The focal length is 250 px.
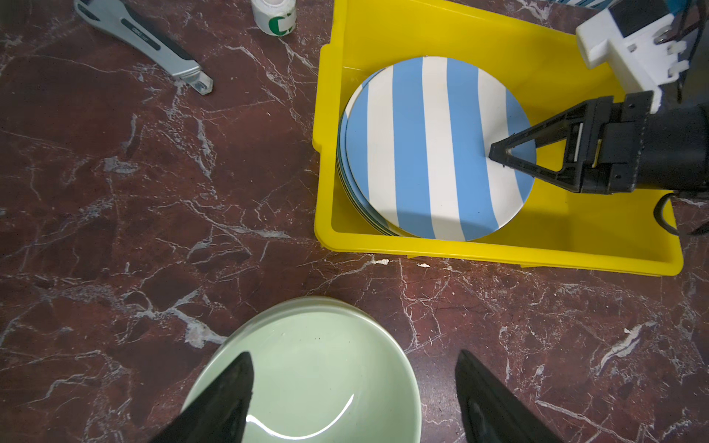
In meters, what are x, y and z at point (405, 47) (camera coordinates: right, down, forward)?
(0.060, -0.190, 0.290)

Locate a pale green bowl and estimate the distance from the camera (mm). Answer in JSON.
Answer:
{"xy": [307, 384], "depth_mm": 214}

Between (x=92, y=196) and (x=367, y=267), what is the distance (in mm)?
290

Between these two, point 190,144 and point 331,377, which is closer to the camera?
point 331,377

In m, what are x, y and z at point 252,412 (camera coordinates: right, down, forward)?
(-0.081, 0.142, 0.197)

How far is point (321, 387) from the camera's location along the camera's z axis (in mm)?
217

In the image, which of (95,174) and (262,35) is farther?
(262,35)

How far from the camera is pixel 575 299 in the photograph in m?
0.331

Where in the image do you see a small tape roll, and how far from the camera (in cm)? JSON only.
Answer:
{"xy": [274, 15], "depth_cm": 29.8}

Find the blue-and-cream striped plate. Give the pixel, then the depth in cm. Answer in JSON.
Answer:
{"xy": [434, 145], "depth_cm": 26.8}

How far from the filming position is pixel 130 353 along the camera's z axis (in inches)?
9.10

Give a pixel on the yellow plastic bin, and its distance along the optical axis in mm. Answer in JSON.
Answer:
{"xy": [499, 252], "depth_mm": 210}

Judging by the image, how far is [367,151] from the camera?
0.258 m

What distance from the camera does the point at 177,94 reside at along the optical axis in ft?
0.930

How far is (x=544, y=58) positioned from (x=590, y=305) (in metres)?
0.304

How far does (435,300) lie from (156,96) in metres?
0.387

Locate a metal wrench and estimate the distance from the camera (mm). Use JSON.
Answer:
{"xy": [141, 39], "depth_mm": 271}

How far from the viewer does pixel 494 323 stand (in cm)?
30.3

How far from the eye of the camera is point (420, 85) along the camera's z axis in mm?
278

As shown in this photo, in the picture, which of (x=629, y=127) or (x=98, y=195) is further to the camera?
(x=98, y=195)

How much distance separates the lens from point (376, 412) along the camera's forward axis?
20.3 centimetres

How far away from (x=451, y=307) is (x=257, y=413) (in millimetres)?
223
